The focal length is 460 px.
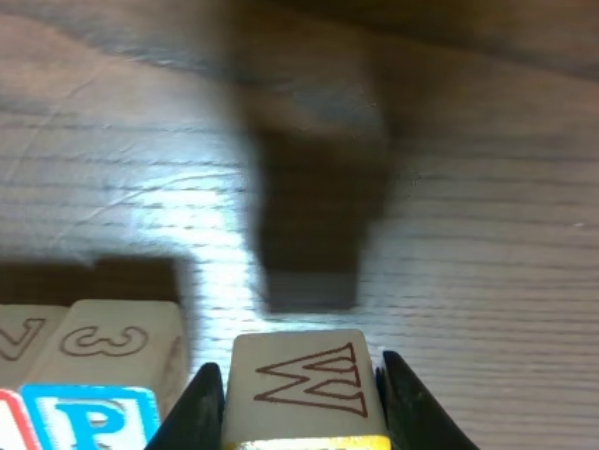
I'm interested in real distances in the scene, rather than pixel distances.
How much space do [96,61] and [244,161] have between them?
3.8 cm

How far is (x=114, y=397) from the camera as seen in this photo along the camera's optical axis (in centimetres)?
10.0

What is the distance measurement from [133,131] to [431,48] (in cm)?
6.7

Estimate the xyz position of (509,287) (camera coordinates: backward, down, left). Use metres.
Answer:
(-0.124, 0.017, -0.057)

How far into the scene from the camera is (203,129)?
0.103m

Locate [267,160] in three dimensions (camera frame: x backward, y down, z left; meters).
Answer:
(-0.107, -0.015, 0.008)

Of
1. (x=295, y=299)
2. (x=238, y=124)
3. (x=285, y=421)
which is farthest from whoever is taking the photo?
(x=295, y=299)

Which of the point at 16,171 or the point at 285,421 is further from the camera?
the point at 16,171

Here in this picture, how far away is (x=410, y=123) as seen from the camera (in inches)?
4.05

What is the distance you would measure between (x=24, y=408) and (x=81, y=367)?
0.016 meters

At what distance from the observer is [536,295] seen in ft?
0.411

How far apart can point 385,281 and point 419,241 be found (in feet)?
0.047

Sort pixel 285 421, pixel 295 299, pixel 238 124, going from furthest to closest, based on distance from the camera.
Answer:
1. pixel 295 299
2. pixel 238 124
3. pixel 285 421

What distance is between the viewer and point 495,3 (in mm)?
92

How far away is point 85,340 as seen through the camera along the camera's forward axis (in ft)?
0.362

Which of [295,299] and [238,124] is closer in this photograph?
[238,124]

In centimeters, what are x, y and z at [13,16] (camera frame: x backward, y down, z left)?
(-9.1, -4.2, 5.8)

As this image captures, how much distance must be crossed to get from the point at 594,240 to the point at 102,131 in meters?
0.123

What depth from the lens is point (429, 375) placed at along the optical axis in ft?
0.458

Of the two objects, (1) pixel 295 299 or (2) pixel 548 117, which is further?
(1) pixel 295 299

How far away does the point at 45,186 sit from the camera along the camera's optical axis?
0.357ft

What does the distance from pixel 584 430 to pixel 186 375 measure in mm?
131

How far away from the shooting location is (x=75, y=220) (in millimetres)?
113
